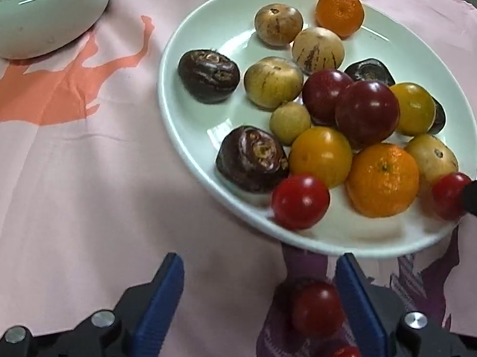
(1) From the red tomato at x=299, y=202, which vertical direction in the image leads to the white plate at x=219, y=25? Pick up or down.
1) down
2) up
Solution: 2
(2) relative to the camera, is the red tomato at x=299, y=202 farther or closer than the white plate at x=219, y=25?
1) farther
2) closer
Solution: 2
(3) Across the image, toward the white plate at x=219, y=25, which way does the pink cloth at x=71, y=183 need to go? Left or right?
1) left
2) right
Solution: 2
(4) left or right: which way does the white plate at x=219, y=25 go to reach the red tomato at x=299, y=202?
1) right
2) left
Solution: 1
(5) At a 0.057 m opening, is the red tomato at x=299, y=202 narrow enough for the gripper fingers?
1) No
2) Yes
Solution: 2
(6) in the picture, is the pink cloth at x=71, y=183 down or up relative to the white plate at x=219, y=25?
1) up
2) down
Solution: 2
